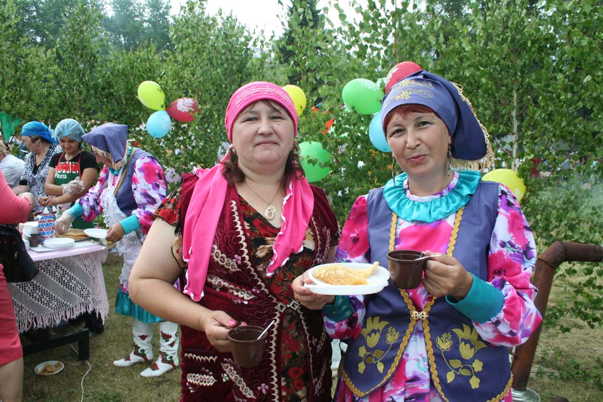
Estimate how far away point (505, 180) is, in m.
3.051
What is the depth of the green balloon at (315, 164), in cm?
360.4
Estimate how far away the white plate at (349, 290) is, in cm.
135.2
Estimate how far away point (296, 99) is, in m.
4.020
